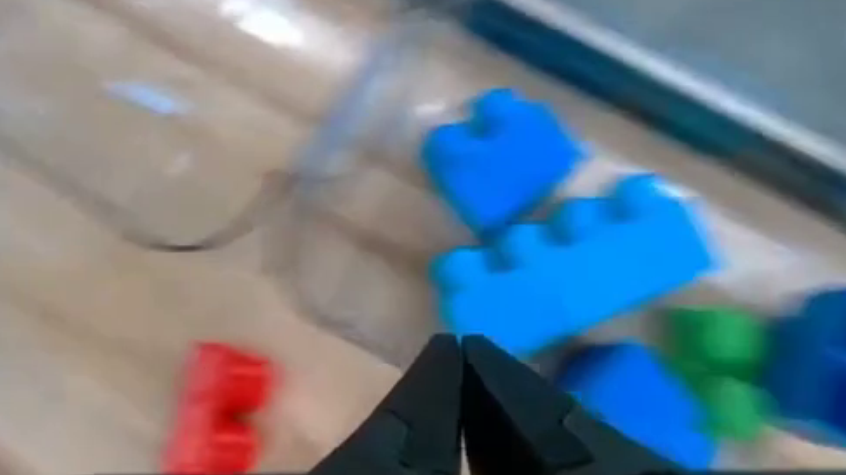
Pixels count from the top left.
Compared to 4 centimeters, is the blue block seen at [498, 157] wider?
yes
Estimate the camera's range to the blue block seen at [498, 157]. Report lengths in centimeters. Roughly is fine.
It's 28 centimeters away.
